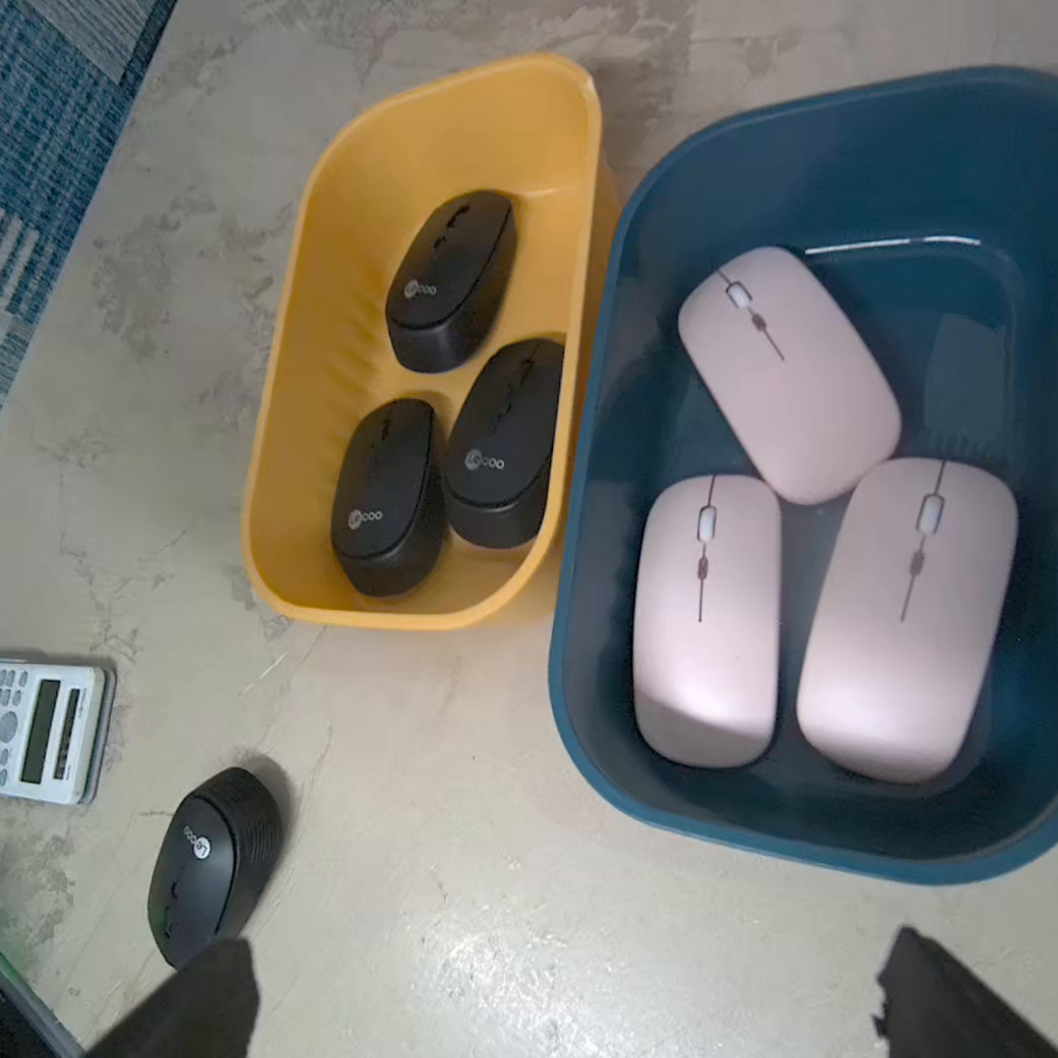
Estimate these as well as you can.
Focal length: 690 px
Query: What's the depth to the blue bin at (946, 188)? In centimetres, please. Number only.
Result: 26.3
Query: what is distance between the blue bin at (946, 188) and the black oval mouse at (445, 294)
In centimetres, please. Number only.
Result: 22.2
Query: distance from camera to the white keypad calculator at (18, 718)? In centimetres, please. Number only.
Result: 43.6
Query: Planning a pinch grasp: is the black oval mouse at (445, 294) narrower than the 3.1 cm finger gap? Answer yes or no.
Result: No
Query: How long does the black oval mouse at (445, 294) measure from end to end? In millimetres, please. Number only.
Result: 94
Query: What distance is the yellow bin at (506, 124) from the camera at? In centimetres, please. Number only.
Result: 33.2
